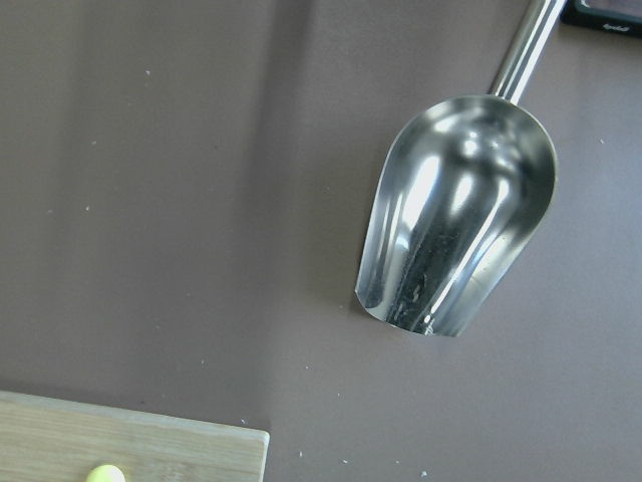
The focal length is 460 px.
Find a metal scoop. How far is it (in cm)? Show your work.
Position in the image: (456, 215)
Endpoints: (395, 139), (555, 185)
Size in pixels = sqrt((555 - 395)**2 + (185 - 139)**2) = 166 px
True size ~ 9.3 cm
Distance from the camera = focal length * true size / size in pixels = 460 * 9.3 / 166 = 25.8 cm
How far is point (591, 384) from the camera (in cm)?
30.4
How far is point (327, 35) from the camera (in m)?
0.304
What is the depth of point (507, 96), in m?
0.259
